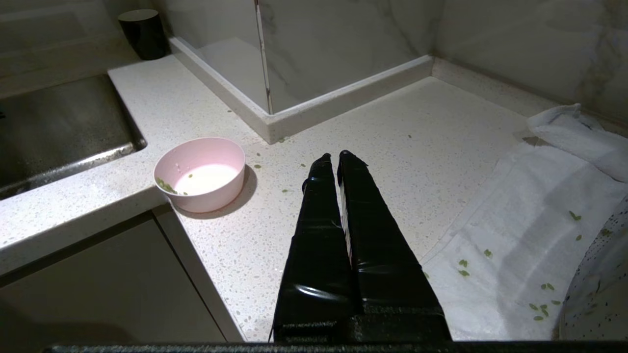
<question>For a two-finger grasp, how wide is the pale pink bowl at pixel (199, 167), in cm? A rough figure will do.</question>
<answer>Somewhere near 12 centimeters.</answer>
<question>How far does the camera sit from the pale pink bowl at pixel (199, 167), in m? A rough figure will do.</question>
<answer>Looks like 0.48 meters.</answer>
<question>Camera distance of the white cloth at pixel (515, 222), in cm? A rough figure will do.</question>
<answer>It's 39 centimeters away.</answer>
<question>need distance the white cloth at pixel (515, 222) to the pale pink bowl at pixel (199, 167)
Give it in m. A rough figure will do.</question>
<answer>Somewhere around 0.44 meters.</answer>
